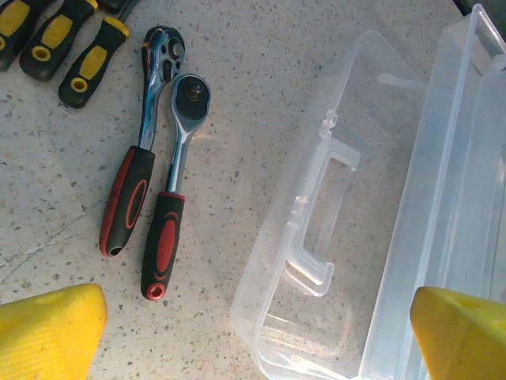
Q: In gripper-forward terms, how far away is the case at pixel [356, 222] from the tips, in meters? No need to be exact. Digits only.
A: 0.19
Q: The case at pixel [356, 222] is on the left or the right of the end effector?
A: right
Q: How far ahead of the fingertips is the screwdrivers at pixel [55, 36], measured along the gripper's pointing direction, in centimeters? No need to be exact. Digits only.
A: 12
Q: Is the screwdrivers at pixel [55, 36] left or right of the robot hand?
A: left
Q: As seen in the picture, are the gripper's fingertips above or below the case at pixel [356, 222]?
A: below
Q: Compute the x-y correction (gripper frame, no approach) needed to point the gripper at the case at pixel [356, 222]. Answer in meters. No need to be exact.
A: right: 0.10; down: 0.09
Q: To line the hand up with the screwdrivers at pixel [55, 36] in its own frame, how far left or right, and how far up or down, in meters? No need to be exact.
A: left: 0.11; up: 0.07
